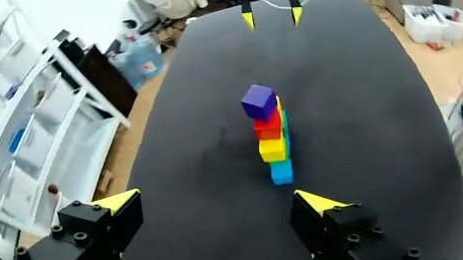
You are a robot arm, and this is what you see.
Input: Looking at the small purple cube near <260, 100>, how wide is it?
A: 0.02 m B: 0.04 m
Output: B: 0.04 m
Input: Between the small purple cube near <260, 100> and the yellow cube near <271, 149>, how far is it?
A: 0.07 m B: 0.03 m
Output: A: 0.07 m
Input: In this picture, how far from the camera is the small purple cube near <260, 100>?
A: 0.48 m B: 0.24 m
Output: B: 0.24 m
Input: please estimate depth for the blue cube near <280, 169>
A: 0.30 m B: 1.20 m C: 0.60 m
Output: A: 0.30 m
